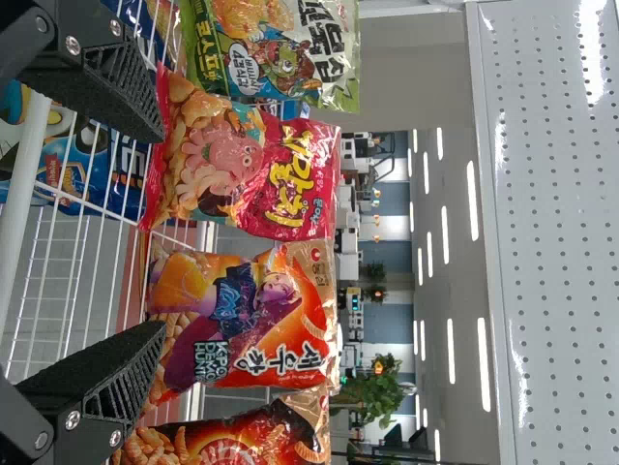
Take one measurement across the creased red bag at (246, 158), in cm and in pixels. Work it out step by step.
Physical size ≈ 19.4 cm
Opposite edges: (155, 148), (338, 169)
Size in pixels = √((338 - 155)² + (169 - 148)²) = 184 px
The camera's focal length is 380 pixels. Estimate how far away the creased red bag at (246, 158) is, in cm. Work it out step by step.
Depth = focal length × physical size / size in pixels = 380 × 19.4 / 184 = 40.1 cm
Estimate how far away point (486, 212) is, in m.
0.436
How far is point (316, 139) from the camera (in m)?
0.430
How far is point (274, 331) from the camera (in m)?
0.365
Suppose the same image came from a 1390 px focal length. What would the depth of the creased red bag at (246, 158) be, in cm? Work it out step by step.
Depth = focal length × physical size / size in pixels = 1390 × 19.4 / 184 = 146.6 cm
